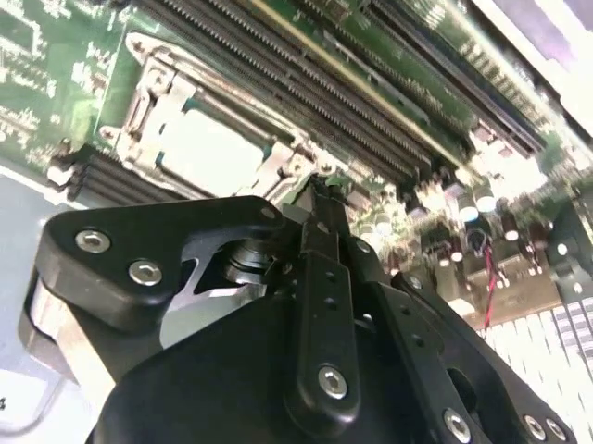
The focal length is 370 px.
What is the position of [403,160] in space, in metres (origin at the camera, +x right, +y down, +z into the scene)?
(0.048, -0.026, 0.162)

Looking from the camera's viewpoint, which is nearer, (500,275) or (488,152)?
(488,152)

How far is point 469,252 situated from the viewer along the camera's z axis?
198 millimetres

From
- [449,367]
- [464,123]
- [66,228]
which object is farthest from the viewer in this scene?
[464,123]

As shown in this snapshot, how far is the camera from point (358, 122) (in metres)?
0.153

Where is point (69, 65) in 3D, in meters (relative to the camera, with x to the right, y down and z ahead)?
(-0.097, -0.067, 0.156)

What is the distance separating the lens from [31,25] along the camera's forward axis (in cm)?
14.5

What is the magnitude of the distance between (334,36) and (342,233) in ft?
0.230

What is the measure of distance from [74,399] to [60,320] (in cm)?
14.0

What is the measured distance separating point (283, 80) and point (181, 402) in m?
0.121

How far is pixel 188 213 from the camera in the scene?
9.2 cm

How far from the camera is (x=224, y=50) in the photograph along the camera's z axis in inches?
5.42

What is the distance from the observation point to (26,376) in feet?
0.558

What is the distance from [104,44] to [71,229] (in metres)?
0.110

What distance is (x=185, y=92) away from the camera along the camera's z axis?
0.150 metres

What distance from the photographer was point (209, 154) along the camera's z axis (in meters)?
0.171

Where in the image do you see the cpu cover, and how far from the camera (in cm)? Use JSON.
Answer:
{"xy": [158, 92], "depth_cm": 15.3}

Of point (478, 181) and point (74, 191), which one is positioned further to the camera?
point (74, 191)
